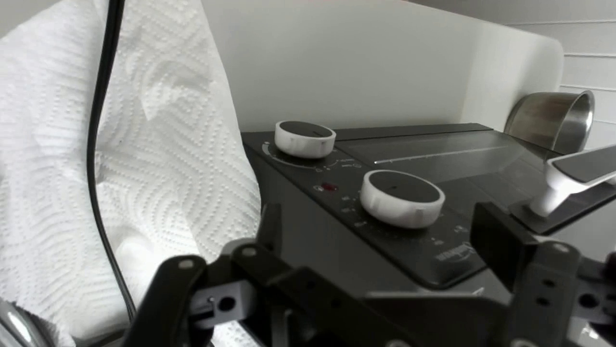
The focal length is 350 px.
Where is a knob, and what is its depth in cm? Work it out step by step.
Position in the image: (403, 200)
Edge pixels: (361, 188), (439, 210)
Size in the image = √((439 − 361)² + (210 − 188)²) = 81 px
Real size ≈ 4.0 cm
Depth = focal length × real size ÷ size in the image = 350 × 4.0 ÷ 81 = 17.3 cm
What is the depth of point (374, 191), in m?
0.178
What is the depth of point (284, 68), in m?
0.302
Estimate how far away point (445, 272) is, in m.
0.152
